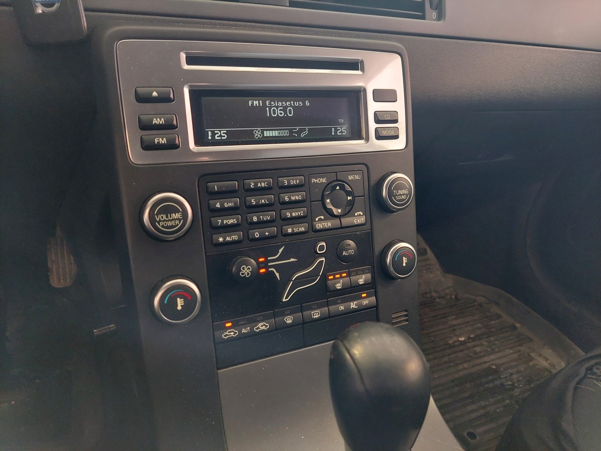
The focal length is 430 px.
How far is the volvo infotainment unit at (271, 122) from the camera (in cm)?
31.3
